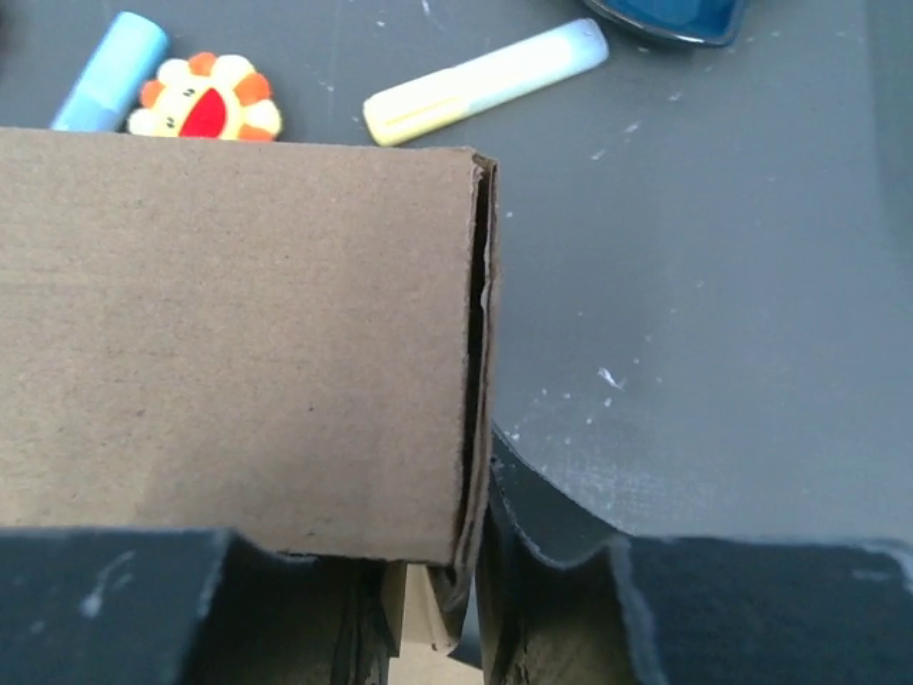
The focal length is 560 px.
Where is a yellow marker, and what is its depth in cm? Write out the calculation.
Location: (422, 106)
Endpoints: (367, 126), (603, 35)
Size in pixels = √((603 − 367)² + (126 − 35)²) = 253 px
Actual size ≈ 11.9 cm
Depth = focal length × actual size / size in pixels = 560 × 11.9 / 253 = 26.3 cm
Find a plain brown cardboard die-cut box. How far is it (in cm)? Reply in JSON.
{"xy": [246, 331], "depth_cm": 7.4}
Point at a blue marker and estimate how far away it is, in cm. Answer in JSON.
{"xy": [131, 50], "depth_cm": 25.4}
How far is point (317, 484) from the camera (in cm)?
6.6
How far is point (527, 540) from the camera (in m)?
0.069
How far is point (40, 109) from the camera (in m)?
0.267
